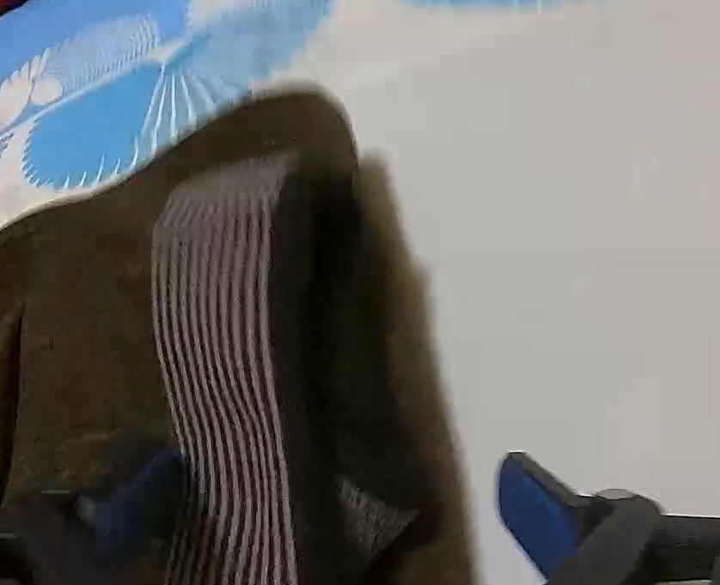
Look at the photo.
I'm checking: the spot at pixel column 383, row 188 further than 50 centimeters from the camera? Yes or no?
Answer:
no
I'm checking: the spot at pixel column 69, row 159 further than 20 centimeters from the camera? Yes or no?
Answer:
yes
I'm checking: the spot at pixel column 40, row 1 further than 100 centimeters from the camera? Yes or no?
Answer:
no
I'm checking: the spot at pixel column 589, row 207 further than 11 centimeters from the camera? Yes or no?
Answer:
yes
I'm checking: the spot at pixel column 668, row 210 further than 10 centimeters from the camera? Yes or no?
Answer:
yes
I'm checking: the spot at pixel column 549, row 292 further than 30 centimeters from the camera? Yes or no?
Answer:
no
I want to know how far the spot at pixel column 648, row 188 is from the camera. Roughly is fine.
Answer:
The spot at pixel column 648, row 188 lies at roughly 23 centimeters from the camera.
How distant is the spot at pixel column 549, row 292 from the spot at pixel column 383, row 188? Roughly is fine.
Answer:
The direct distance between the spot at pixel column 383, row 188 and the spot at pixel column 549, row 292 works out to 9 centimeters.
